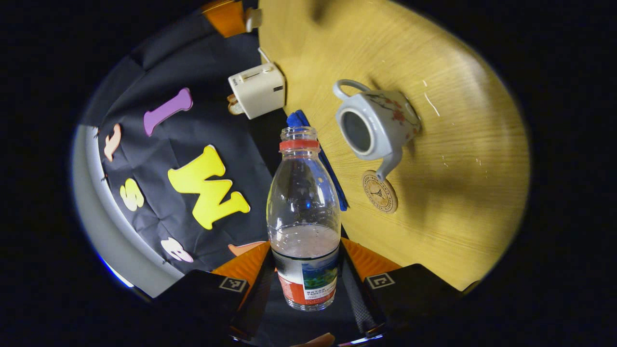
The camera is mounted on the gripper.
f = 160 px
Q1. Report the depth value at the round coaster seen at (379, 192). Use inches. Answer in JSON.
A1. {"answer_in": 10.6}

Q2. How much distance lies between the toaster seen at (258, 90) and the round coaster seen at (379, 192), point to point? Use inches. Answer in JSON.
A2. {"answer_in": 16.4}

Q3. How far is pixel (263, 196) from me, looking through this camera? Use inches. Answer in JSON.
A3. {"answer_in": 24.6}

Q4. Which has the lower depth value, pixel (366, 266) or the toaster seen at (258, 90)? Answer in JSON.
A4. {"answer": "pixel (366, 266)"}

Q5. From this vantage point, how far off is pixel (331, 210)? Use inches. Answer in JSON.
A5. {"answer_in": 3.9}

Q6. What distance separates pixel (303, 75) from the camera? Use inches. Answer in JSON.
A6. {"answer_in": 10.8}

